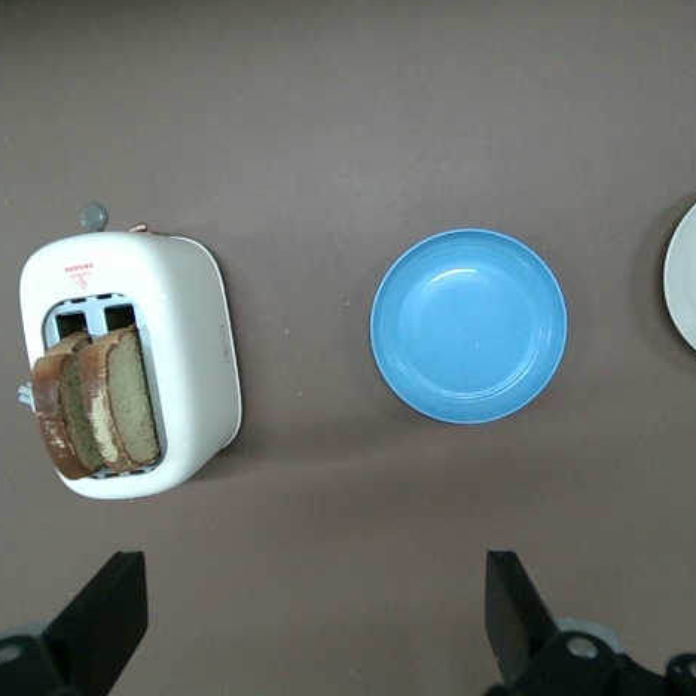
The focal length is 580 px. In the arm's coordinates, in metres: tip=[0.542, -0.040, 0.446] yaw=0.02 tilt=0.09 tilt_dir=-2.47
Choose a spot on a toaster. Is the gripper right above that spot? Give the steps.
Toaster: pixel (100, 283)
Spot straight below the gripper: (373, 346)
Gap right in the picture ~ -0.213 m
Gap up in the picture ~ 0.072 m
Picture right, in the arm's axes = (cos(yaw), sin(yaw)) = (cos(0.02), sin(0.02)) = (1.000, 0.020)
Picture up, in the arm's axes = (-sin(yaw), cos(yaw)) = (-0.020, 1.000)
Move = gap right * picture right + gap up * picture up = -0.213 * (1.000, 0.020) + 0.072 * (-0.020, 1.000) = (-0.214, 0.068) m
Goal = tip + move = (0.542, -0.040) + (-0.214, 0.068) = (0.328, 0.028) m
Distance to move = sqrt((-0.214)**2 + 0.068**2) = 0.225 m
Lined up (within 0.02 m)? 0.225 >= 0.02, so no
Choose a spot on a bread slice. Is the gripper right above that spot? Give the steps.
Bread slice: pixel (119, 412)
Spot straight below the gripper: (373, 346)
Gap right in the picture ~ -0.179 m
Gap up in the picture ~ -0.020 m
Picture right, in the arm's axes = (cos(yaw), sin(yaw)) = (cos(0.02), sin(0.02)) = (1.000, 0.020)
Picture up, in the arm's axes = (-sin(yaw), cos(yaw)) = (-0.020, 1.000)
Move = gap right * picture right + gap up * picture up = -0.179 * (1.000, 0.020) + (-0.020) * (-0.020, 1.000) = (-0.179, -0.024) m
Goal = tip + move = (0.542, -0.040) + (-0.179, -0.024) = (0.363, -0.064) m
Distance to move = sqrt((-0.179)**2 + (-0.024)**2) = 0.181 m
Lined up (within 0.02 m)? 0.181 >= 0.02, so no
